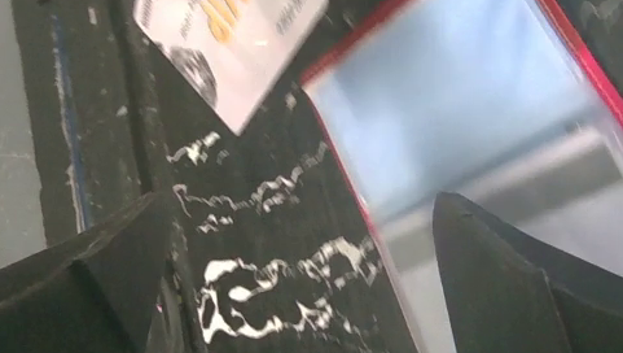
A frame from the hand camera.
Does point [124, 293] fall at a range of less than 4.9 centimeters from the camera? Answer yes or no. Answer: No.
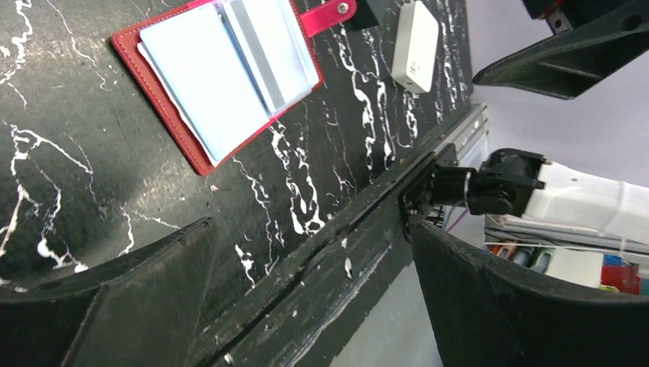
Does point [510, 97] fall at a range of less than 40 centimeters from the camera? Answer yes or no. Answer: No.
